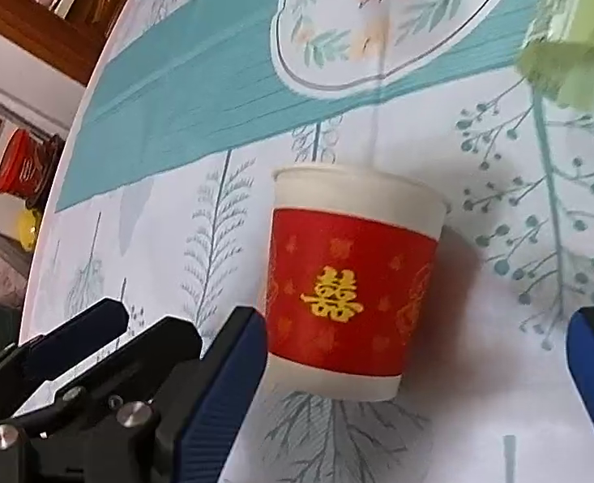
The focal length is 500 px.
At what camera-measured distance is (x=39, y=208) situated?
143.1cm

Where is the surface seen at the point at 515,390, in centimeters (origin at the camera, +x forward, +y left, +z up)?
(16.2, -7.6, -5.6)

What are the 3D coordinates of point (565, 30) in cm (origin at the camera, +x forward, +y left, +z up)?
(12.9, -8.3, 6.6)

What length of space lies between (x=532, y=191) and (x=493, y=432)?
0.313ft

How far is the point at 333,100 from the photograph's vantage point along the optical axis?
0.912 feet

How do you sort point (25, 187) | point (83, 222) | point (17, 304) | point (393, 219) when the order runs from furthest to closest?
point (17, 304)
point (25, 187)
point (83, 222)
point (393, 219)

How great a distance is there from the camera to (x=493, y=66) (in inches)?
8.19

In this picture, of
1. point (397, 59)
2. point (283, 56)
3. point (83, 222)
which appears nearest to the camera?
point (397, 59)

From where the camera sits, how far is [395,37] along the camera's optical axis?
0.259 metres

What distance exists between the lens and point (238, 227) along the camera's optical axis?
302 millimetres

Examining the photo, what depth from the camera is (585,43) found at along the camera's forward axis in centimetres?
12.4

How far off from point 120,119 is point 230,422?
0.483 metres

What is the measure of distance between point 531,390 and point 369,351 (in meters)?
0.060

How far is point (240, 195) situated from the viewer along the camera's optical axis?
31.1 centimetres

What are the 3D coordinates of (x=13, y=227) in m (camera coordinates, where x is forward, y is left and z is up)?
(1.563, 1.023, 0.015)

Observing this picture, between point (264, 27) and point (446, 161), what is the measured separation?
22.3cm

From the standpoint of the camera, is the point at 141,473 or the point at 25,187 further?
the point at 25,187

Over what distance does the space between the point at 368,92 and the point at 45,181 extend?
4.571 feet

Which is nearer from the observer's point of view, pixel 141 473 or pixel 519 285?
pixel 141 473

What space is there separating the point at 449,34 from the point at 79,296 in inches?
15.71

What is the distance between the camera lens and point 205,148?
0.359m

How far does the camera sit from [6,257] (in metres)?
1.569

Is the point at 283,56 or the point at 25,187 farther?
the point at 25,187
